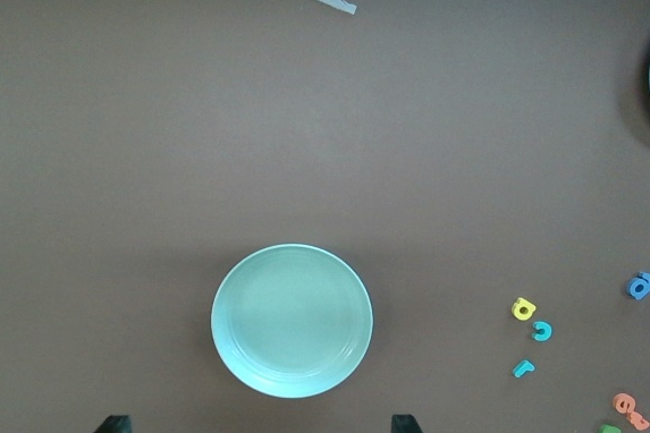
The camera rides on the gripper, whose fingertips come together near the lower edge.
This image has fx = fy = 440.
[request] Along the gripper's pointing direction, how far is the fingertip plane from the plate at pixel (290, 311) (millimeters)? A rough figure will do.
[reply] 392 mm
[request] Tell me if the tool tip is pointed at the plate with no more than 20 mm of miss.
[reply] no
